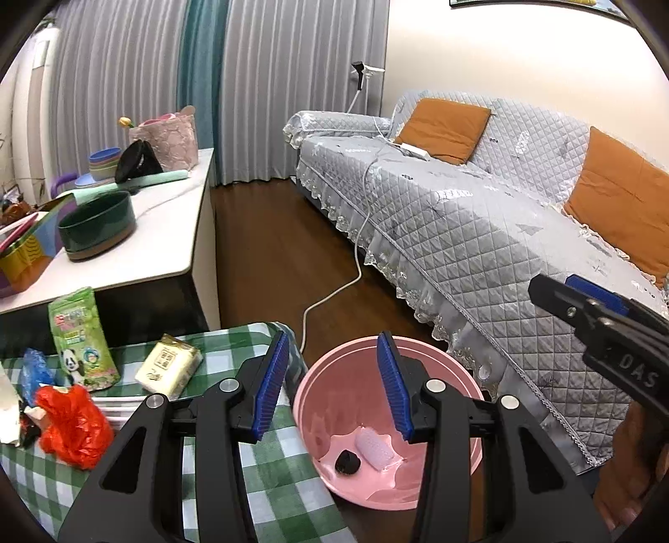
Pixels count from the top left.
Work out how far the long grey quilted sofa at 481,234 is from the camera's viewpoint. Approx. 47.1 cm.
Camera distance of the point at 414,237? Approx. 67.0 cm.
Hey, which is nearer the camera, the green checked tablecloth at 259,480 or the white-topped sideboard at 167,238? The green checked tablecloth.
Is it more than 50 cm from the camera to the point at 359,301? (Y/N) Y.
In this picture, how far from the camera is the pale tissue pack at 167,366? Approx. 22.0 cm.
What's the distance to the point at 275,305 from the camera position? Approx. 82.7 cm.
